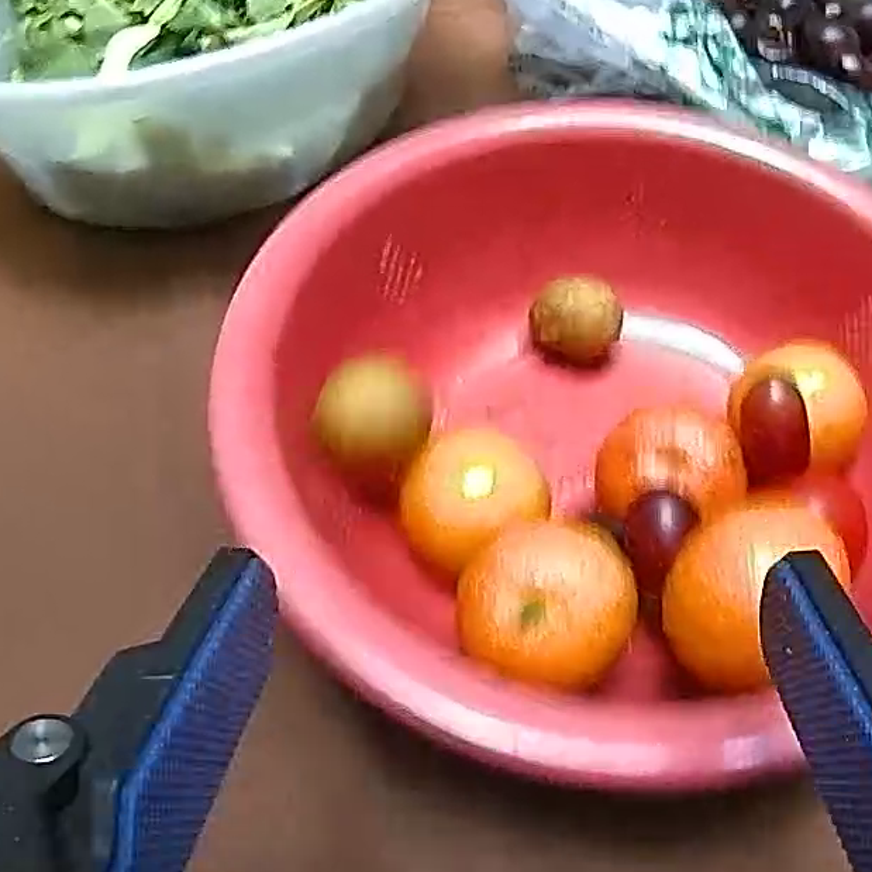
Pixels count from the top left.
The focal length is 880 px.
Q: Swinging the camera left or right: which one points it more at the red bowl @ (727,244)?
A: right
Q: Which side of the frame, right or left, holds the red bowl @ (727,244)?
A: right
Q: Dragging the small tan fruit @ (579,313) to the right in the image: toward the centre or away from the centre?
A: away from the centre
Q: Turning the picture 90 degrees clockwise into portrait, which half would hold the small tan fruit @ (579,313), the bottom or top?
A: bottom
